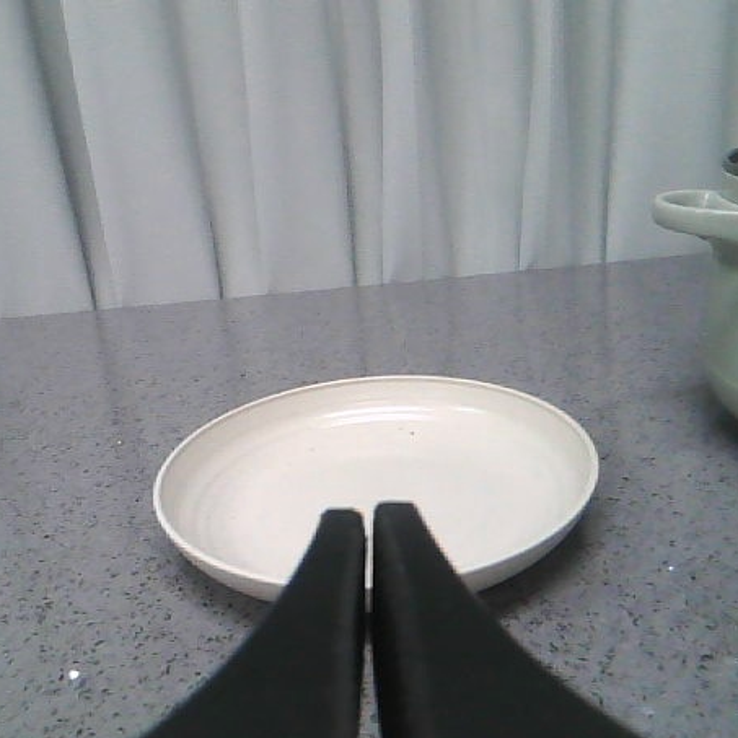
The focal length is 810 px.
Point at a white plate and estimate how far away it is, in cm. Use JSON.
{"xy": [497, 465], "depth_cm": 39.1}
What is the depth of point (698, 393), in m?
0.475
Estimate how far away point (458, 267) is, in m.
0.791
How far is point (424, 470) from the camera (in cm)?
39.9
